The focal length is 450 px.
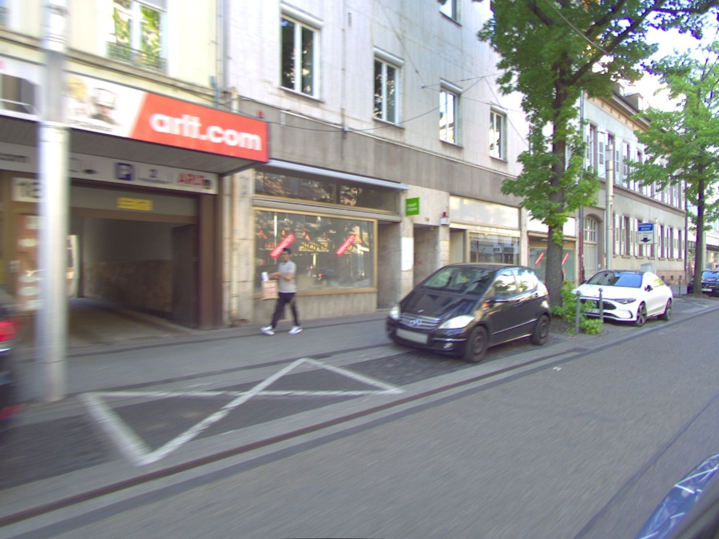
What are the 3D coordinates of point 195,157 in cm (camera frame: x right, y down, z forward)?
(-305, -200, 810)

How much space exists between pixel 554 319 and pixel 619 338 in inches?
57.5

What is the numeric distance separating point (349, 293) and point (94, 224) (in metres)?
10.6

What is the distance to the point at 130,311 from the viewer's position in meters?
12.4

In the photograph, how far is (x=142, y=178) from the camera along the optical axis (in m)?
8.27

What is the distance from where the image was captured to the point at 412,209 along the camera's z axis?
45.2 feet

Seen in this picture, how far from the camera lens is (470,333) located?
735 centimetres

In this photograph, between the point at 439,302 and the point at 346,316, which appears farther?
the point at 346,316

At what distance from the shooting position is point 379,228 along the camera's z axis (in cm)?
1443

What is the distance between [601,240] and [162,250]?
24.4m

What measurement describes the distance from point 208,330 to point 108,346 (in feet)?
7.06

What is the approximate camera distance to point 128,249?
43.1 ft

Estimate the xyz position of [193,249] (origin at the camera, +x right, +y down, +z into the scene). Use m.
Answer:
(-3.71, -0.43, 9.75)

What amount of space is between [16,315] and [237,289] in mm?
6731

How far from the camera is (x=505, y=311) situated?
803 cm

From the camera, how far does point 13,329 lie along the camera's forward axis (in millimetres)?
2916

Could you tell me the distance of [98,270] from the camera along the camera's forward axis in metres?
15.7

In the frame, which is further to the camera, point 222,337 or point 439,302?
point 222,337

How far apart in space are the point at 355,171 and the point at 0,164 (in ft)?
26.4

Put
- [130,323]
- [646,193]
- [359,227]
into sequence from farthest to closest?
[646,193]
[359,227]
[130,323]

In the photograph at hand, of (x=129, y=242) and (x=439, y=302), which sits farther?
(x=129, y=242)

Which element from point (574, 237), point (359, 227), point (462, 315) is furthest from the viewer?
point (574, 237)

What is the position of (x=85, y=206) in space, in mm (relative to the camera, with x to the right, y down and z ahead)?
(-5026, -1109, 7858)
